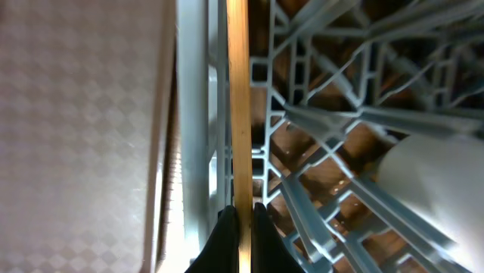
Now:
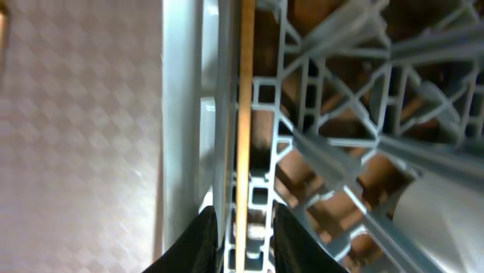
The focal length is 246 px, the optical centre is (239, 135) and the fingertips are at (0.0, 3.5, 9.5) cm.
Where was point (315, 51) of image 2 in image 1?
[302, 30]
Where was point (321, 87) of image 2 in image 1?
[309, 64]
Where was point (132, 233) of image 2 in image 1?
[125, 204]
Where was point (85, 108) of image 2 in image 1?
[78, 83]
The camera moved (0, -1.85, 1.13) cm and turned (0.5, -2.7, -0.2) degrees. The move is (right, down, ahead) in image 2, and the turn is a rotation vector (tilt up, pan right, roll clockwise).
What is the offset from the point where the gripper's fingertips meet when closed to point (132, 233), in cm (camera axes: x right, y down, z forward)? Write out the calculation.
Match in image 1: (125, 204)
Lens distortion: small
With the camera's turn undone = (125, 204) rotated by (-0.5, 2.7, 0.2) degrees = (138, 205)
Parallax in y = 205 - 233 = -28 px
Pixels from centre = 205 - 135 = 70 px
Depth = (focal length * move down - pixels from centre * move ahead) / parallax = (246 * (-1.85) - 70 * 1.13) / (-28) = (-455.1 - 79.1) / (-28) = -534.2 / (-28) = 19.1 cm
Right of the camera = (x - centre x) * depth / focal length = (132 - 239) * 19.1 / 246 = -8.3 cm
Down from the camera = (y - centre y) * depth / focal length = (233 - 135) * 19.1 / 246 = 7.6 cm
From the fingertips = (right, down, depth) - fingertips = (-8.3, 7.6, 19.1) - (0.0, 3.5, 9.5) = (-8.3, 4.1, 9.6) cm
Would closing now pinch that exact spot? no
